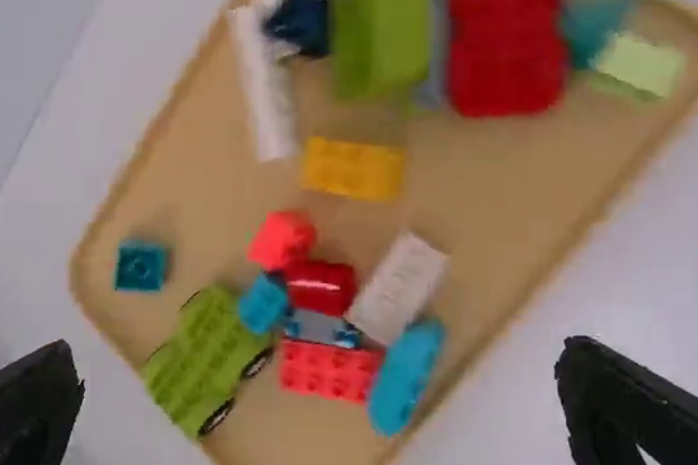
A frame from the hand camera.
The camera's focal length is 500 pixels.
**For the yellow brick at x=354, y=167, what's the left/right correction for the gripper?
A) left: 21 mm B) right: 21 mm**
B) right: 21 mm

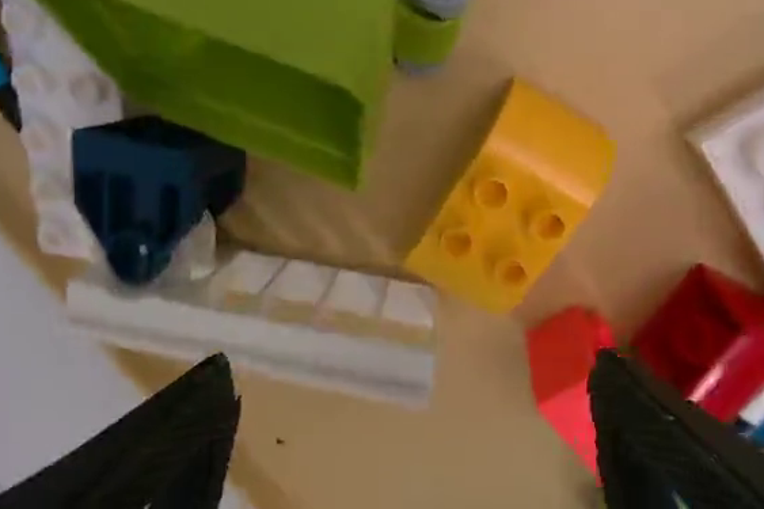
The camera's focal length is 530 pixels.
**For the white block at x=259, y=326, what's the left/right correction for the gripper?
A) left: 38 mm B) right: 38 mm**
A) left: 38 mm

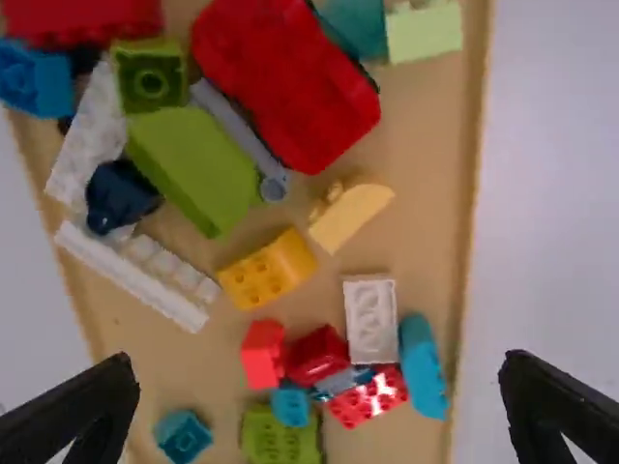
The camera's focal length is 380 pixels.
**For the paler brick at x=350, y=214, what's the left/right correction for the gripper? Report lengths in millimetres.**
Right: 17 mm.

